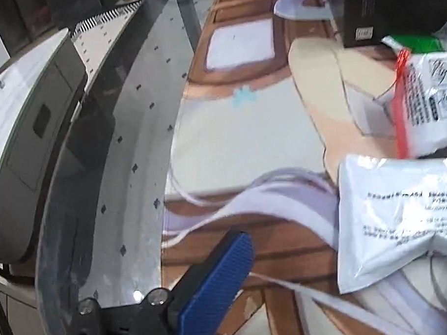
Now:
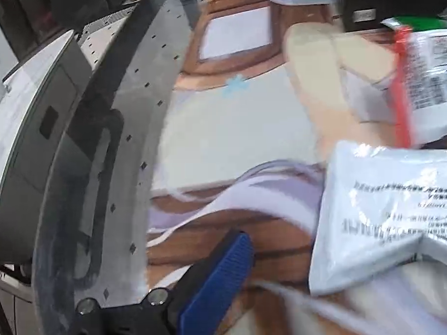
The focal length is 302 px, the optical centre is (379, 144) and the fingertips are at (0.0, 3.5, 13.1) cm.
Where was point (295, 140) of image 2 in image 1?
[303, 150]
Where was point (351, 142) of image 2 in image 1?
[358, 155]
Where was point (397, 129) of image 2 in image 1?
[396, 142]
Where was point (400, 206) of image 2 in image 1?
[409, 211]
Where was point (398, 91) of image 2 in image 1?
[398, 108]
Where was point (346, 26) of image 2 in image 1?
[345, 42]
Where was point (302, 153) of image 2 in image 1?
[310, 162]
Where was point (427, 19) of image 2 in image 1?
[423, 39]
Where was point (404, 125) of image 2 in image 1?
[403, 138]
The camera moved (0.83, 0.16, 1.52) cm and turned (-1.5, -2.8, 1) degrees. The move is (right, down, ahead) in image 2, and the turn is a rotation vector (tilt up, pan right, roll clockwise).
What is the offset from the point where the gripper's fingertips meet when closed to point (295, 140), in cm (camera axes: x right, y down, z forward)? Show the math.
Same point in image 1: (303, 150)
Lens distortion: small
Without the rotation = (303, 150) rotated by (1.5, 2.8, -1) degrees = (319, 143)
Parallax in x = 319 - 295 = 24 px
Pixels from centre = 319 - 379 = -60 px
Depth = (focal length × move right - pixels from centre × move ahead) / parallax = (302 × 0.83 - (-60) × 1.52) / 24 = (250.66 - (-91.2)) / 24 = 341.86 / 24 = 14.2 cm
Right of the camera = (x - centre x) × depth / focal length = (295 - 379) × 14.2 / 302 = -3.9 cm
Down from the camera = (y - centre y) × depth / focal length = (140 - 144) × 14.2 / 302 = -0.2 cm
From the fingertips = (right, down, depth) - fingertips = (-3.9, -0.2, 14.2) - (0.0, 3.5, 13.1) = (-3.9, -3.7, 1.1) cm
Would the fingertips close on that exact spot? no
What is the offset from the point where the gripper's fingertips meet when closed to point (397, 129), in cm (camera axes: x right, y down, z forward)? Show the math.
Same point in image 1: (396, 142)
Lens distortion: small
Without the rotation = (396, 142) rotated by (1.5, 2.8, -1) degrees = (411, 134)
Parallax in x = 411 - 397 = 14 px
Pixels from centre = 411 - 379 = 32 px
Depth = (focal length × move right - pixels from centre × move ahead) / parallax = (302 × 0.83 - 32 × 1.52) / 14 = (250.66 - 48.64) / 14 = 202.02 / 14 = 14.4 cm
Right of the camera = (x - centre x) × depth / focal length = (397 - 379) × 14.4 / 302 = 0.9 cm
Down from the camera = (y - centre y) × depth / focal length = (129 - 144) × 14.4 / 302 = -0.7 cm
From the fingertips = (right, down, depth) - fingertips = (0.9, -0.7, 14.4) - (0.0, 3.5, 13.1) = (0.9, -4.2, 1.3) cm
Would the fingertips close on that exact spot? no
